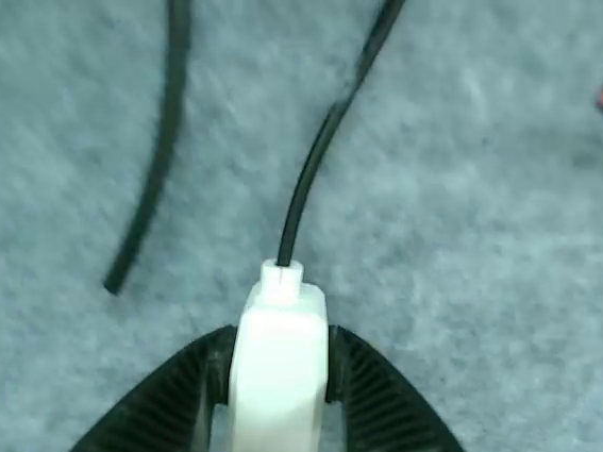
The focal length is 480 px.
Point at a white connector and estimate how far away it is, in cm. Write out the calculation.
Location: (279, 369)
Opposite edges: (230, 383), (325, 389)
Apparent size = √((325 − 230)² + (389 − 383)²) = 95 px
Actual size ≈ 2.2 cm
Depth = focal length × actual size / apparent size = 480 × 2.2 / 95 = 11.1 cm
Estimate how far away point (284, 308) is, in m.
0.109
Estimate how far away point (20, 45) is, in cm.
10.3
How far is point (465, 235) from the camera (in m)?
0.116
